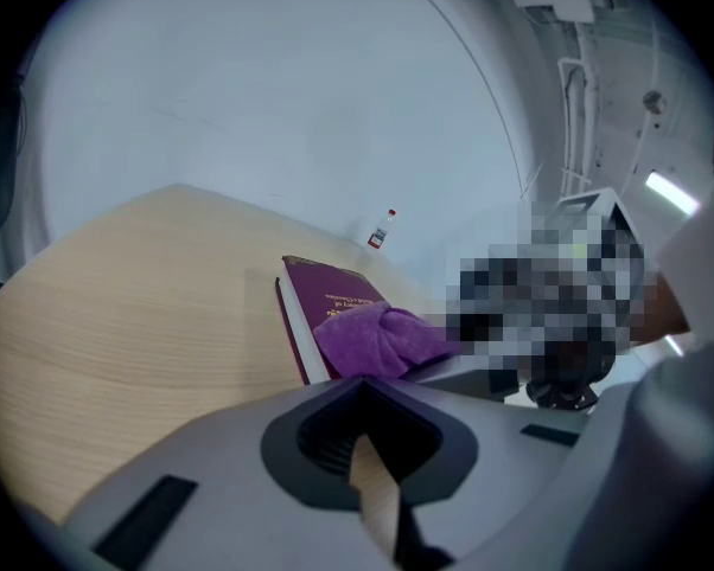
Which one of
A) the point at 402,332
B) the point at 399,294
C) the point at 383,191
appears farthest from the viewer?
the point at 383,191

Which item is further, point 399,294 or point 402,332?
point 399,294

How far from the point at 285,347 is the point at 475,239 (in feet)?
5.808

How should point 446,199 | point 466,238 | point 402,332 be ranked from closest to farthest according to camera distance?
1. point 402,332
2. point 446,199
3. point 466,238

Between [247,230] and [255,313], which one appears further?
[247,230]

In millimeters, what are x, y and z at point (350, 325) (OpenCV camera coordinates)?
(-4, 26, 114)

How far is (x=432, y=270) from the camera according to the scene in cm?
136.5

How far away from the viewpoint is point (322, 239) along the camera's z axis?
0.617 meters

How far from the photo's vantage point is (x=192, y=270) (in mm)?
172

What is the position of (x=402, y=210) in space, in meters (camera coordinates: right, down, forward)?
(0.254, -0.420, 0.933)

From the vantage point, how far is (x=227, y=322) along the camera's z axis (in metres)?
0.148

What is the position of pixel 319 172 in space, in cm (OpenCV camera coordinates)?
(-15.3, -46.4, 65.1)

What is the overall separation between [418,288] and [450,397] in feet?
2.398

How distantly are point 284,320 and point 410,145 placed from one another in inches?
38.49

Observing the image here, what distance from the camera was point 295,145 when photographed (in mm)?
551

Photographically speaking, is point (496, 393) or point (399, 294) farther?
point (399, 294)

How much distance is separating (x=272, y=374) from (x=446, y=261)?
60.02 inches

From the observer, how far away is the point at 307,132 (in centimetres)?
53.9

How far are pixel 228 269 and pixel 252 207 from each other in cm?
45.9

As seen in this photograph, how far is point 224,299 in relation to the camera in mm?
170

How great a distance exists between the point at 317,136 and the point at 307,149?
0.211 ft

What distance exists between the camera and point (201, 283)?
166 millimetres

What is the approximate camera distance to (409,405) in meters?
0.066
